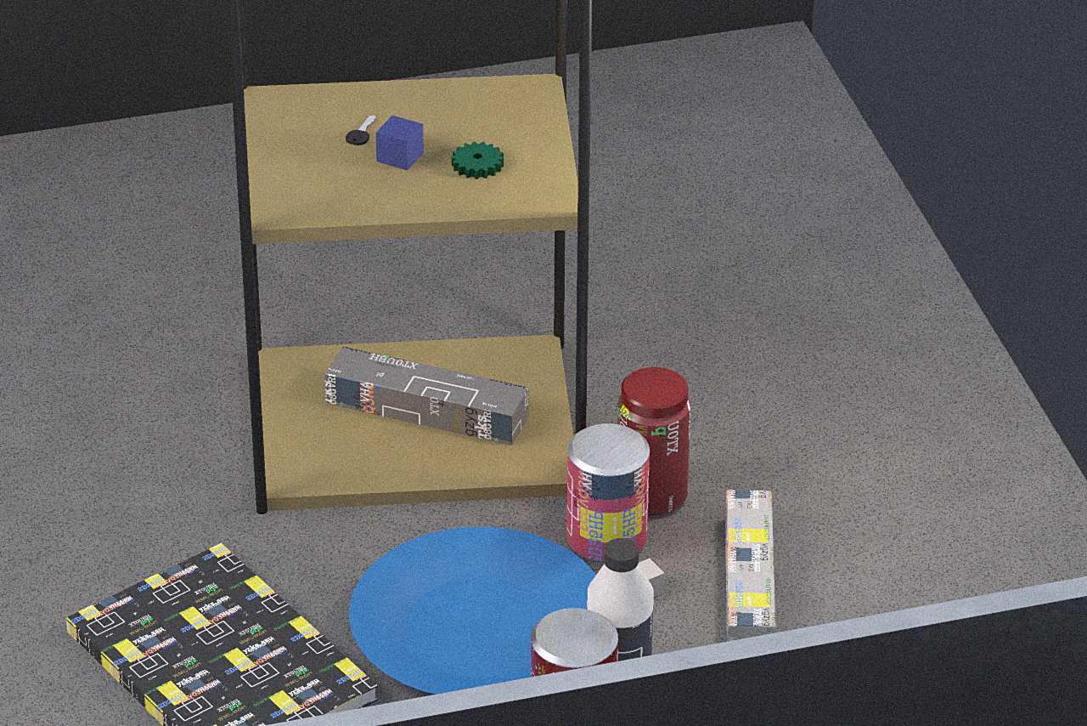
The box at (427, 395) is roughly 0.06 m across.
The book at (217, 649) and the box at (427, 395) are 0.37 m apart.
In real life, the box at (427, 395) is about 0.20 m long.
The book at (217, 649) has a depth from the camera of 3.16 m.
